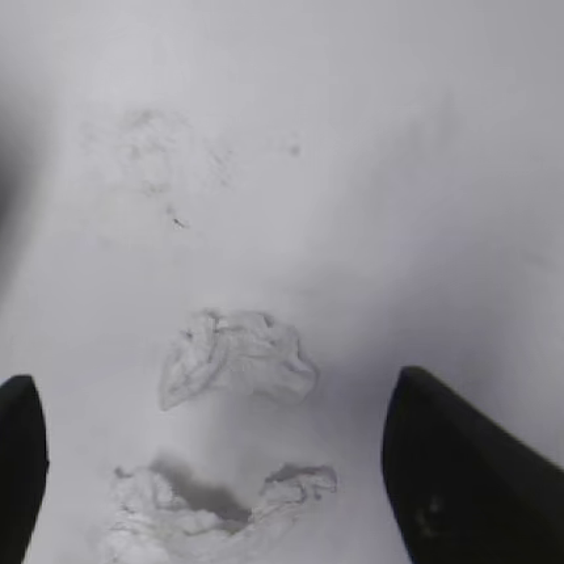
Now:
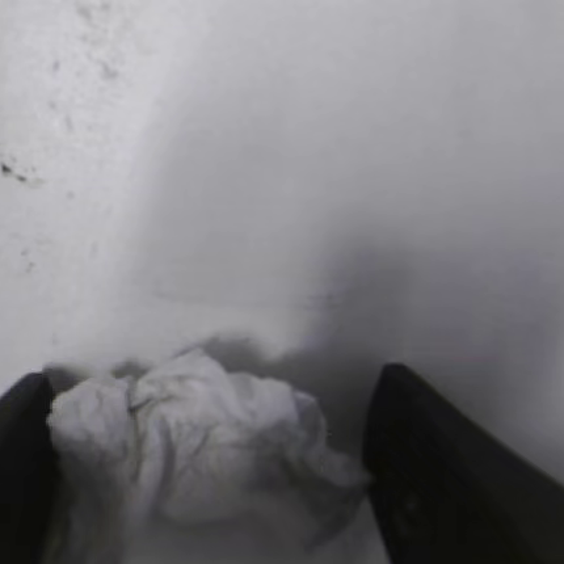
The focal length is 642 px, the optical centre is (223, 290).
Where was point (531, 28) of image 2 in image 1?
[416, 216]
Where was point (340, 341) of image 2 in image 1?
[330, 336]
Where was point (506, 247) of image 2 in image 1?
[403, 302]
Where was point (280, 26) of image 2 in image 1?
[316, 205]
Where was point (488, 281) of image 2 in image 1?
[395, 316]
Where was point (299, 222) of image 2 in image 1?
[317, 282]
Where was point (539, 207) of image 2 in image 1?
[417, 287]
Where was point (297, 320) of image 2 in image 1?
[312, 324]
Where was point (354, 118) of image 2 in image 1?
[343, 243]
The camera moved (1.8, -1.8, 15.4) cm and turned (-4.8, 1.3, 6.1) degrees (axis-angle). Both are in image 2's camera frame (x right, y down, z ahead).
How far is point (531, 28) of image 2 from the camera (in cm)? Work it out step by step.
In image 1: (416, 216)
Lens distortion: small
Corrected for the turn = (416, 216) rotated by (4.8, -1.3, -6.1) degrees = (391, 142)
Parallax in x = 391 - 531 = -140 px
Pixels from centre = 391 - 223 = 168 px
Depth = (focal length * move right - pixels from centre * move ahead) / parallax = (642 * 1.8 - 168 * 15.4) / (-140) = (1155.6 - 2587.2) / (-140) = -1431.6 / (-140) = 10.2 cm
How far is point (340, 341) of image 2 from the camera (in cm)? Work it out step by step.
In image 1: (330, 336)
Lens distortion: small
Corrected for the turn = (330, 336) rotated by (4.8, -1.3, -6.1) degrees = (316, 271)
Parallax in y = 271 - 341 = -70 px
Pixels from centre = 271 - 290 = -19 px
Depth = (focal length * move down - pixels from centre * move ahead) / parallax = (642 * (-1.8) - (-19) * 15.4) / (-70) = (-1155.6 - (-292.6)) / (-70) = -863 / (-70) = 12.3 cm
